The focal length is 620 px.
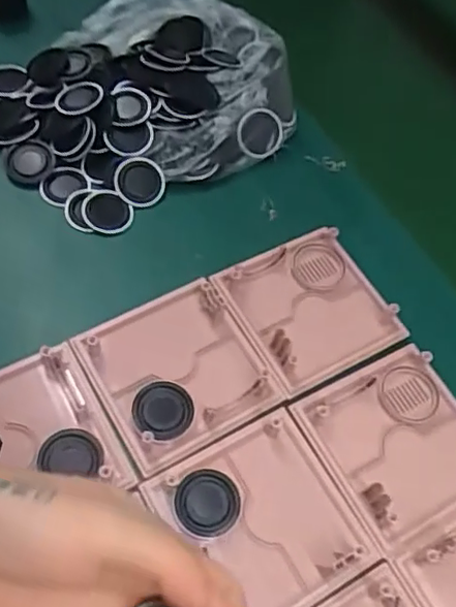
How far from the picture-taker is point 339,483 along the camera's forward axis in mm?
393

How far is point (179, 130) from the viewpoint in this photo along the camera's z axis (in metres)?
0.506

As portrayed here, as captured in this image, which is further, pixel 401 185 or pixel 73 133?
pixel 401 185

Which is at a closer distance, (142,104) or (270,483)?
(270,483)

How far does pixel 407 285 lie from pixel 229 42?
0.920 ft

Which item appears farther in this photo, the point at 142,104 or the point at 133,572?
the point at 142,104

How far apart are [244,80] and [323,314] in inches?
8.97

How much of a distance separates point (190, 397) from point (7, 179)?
24.3 cm

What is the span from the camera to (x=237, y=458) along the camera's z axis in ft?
1.276

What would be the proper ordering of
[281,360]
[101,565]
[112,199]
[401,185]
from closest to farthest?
[101,565] → [281,360] → [112,199] → [401,185]

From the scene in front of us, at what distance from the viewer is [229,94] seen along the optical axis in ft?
1.760

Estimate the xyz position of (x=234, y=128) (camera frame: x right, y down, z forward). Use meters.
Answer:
(0.005, -0.146, 0.518)

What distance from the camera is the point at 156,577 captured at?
21.7cm

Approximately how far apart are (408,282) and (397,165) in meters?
0.509

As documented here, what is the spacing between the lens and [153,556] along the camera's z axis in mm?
215

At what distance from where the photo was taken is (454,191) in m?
1.021

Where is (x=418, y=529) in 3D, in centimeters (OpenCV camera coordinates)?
(11.7, 13.9, 38.5)

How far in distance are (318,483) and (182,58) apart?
37.6 centimetres

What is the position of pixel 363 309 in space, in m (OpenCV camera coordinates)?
(0.100, 0.004, 0.462)

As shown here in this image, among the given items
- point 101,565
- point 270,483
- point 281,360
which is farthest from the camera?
point 281,360

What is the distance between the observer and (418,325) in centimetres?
55.5

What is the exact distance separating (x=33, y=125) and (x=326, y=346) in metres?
0.298

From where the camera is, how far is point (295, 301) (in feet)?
1.516
